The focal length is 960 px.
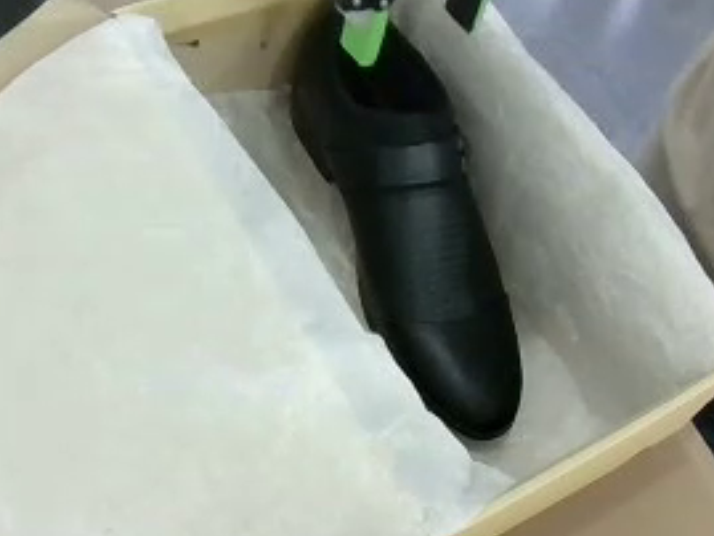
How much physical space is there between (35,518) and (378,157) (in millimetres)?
266

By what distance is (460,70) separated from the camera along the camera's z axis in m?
0.595

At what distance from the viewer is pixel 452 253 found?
532mm

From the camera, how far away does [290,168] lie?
2.012 feet

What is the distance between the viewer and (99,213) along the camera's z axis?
0.463m

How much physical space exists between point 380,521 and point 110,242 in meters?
0.190

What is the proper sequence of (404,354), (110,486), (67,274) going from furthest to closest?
(404,354) > (67,274) > (110,486)

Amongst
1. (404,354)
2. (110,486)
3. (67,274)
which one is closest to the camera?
(110,486)

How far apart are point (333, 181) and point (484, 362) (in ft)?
0.463

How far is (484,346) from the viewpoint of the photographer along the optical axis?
1.748 ft

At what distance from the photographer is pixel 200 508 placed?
40.7cm

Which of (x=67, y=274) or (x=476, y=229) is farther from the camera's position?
(x=476, y=229)

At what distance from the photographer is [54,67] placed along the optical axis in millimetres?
492

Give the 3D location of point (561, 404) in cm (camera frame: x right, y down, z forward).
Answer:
(12.4, 8.0, 56.5)

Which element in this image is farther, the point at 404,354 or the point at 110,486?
the point at 404,354

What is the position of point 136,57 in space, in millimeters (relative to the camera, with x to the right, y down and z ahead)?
(-113, -112, 485)

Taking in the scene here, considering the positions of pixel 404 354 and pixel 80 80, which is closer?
pixel 80 80

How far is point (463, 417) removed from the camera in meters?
0.529

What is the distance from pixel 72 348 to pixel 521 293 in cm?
27.9

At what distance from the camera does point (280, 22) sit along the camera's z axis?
1.903 ft

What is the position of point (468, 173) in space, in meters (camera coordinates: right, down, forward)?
(0.070, -0.059, 0.596)

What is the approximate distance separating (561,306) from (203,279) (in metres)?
0.244

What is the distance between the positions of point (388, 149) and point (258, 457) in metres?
0.201
